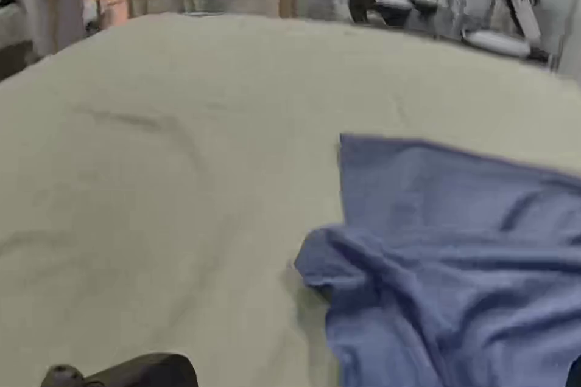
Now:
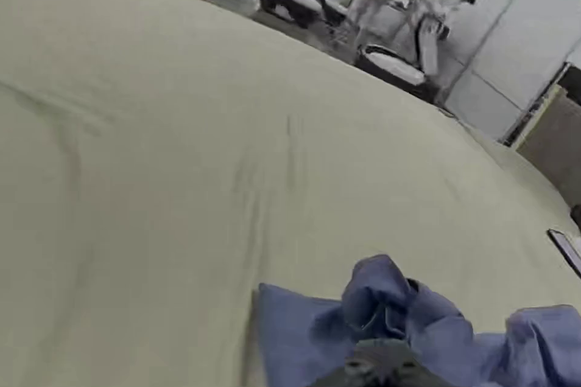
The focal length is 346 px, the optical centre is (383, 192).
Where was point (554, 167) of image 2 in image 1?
out of view
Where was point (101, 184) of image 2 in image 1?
[224, 186]
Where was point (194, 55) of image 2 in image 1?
[295, 67]
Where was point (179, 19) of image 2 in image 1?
[274, 41]
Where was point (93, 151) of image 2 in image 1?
[213, 161]
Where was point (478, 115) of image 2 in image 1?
out of view
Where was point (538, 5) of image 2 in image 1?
out of view
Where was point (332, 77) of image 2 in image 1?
[435, 60]
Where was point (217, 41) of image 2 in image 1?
[314, 51]
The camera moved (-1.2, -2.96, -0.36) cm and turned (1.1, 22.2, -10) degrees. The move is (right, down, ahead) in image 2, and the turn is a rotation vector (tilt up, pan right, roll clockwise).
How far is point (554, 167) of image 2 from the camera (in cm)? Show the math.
Match in image 1: out of view, so can't triangulate
Estimated depth ≈ 132.2 cm
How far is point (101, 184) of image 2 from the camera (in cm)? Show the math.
Match in image 1: (224, 186)
Lens distortion: too large to triangulate
Estimated depth ≈ 23.4 cm
